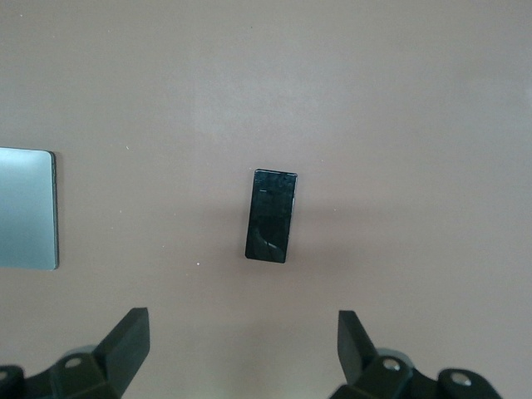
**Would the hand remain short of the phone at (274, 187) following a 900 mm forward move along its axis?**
nope

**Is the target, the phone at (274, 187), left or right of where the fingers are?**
The phone at (274, 187)? right.

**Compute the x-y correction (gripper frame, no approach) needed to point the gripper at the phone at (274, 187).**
Move 26 mm to the right and 38 mm up.

